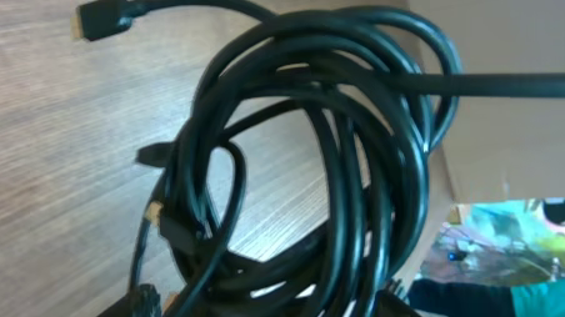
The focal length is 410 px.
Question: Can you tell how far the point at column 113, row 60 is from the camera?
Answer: 315 millimetres.

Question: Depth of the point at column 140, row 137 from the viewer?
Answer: 326 millimetres.

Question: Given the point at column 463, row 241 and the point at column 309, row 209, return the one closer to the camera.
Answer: The point at column 309, row 209.

